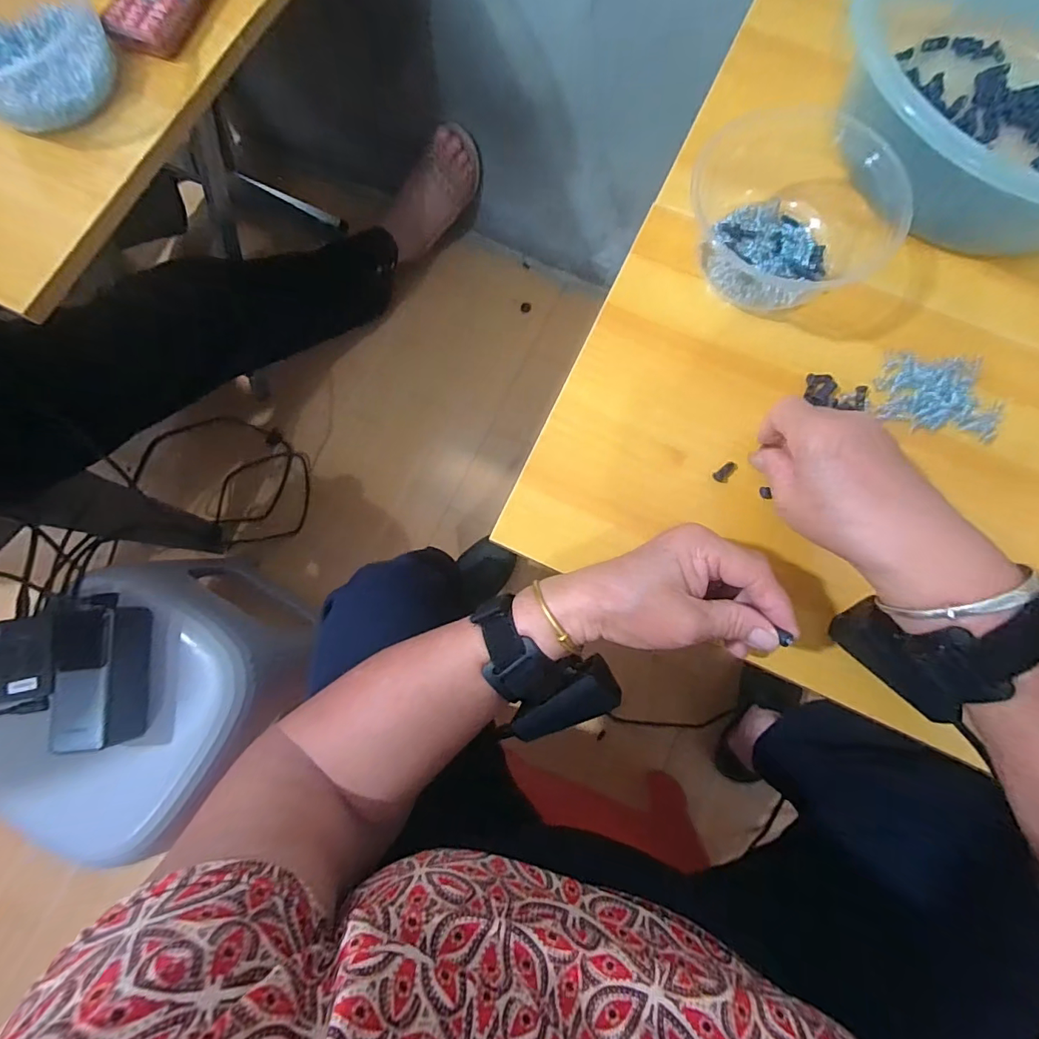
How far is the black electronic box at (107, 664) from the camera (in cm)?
45.7
